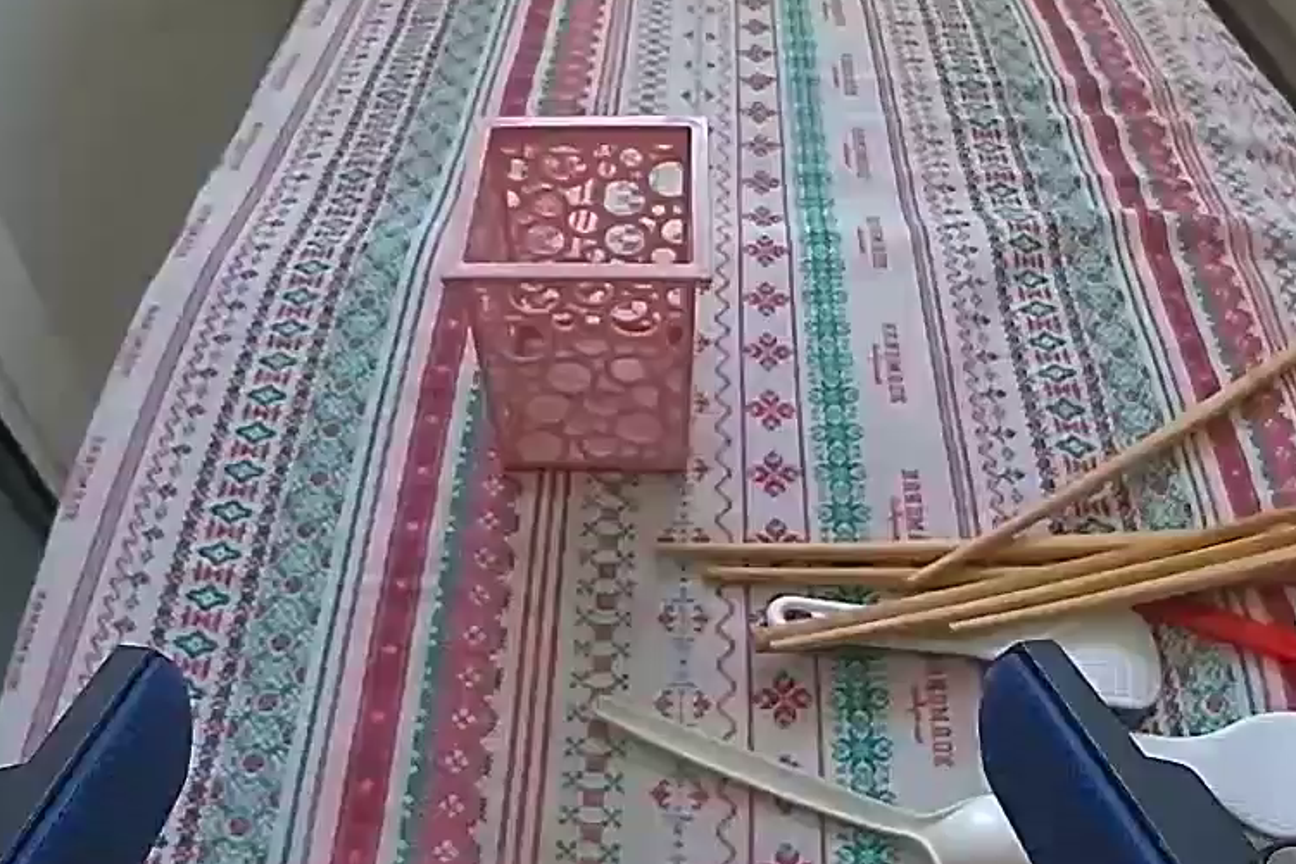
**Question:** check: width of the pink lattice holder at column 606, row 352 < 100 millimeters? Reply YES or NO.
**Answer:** YES

